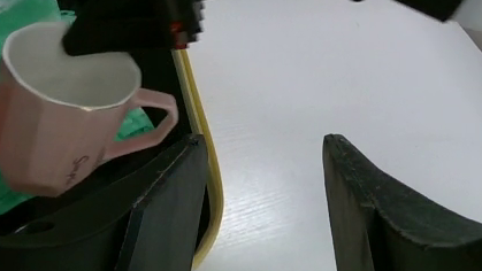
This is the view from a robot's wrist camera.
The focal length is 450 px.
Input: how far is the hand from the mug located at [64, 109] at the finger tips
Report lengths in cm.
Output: My estimate: 16.2cm.
